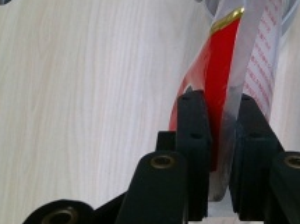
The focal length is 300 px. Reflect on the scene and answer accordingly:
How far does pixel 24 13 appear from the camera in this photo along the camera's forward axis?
45.8 centimetres

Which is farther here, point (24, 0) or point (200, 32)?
point (24, 0)

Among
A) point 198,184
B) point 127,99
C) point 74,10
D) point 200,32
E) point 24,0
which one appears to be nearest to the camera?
point 198,184

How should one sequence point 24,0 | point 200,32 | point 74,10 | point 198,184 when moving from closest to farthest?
point 198,184, point 200,32, point 74,10, point 24,0

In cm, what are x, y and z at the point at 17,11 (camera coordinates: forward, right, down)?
(46.3, -18.5, -14.3)

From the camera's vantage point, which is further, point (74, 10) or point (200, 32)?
point (74, 10)

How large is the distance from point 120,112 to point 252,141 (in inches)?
12.62

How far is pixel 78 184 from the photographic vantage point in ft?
1.323

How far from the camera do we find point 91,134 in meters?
0.404

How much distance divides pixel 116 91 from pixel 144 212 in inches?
13.50

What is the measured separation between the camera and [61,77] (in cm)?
42.7

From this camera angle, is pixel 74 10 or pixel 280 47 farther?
pixel 74 10

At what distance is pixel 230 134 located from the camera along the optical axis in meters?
0.097

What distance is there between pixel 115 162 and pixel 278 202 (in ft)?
1.076

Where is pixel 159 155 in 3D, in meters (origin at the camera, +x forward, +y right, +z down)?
(0.080, 0.003, 0.011)

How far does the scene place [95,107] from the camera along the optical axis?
1.331 ft

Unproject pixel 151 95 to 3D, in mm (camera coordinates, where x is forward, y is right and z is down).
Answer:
(381, 3, -21)

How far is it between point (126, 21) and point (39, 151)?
0.207 m

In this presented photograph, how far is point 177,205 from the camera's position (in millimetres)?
61

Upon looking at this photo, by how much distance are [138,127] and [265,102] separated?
256 mm

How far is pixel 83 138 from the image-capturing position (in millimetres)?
407

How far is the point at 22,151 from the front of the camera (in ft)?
1.431

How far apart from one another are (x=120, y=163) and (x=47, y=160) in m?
0.103
